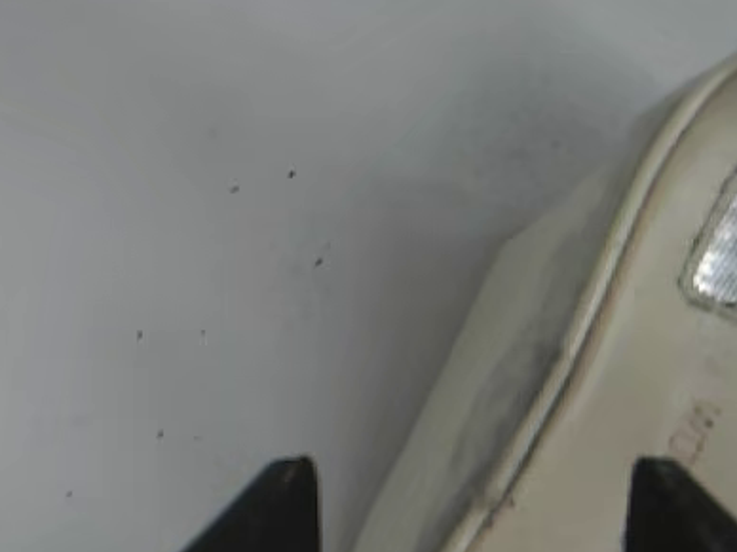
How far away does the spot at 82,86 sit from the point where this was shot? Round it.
approximately 33 centimeters
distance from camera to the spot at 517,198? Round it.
approximately 32 centimeters
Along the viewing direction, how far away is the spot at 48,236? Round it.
approximately 32 centimeters
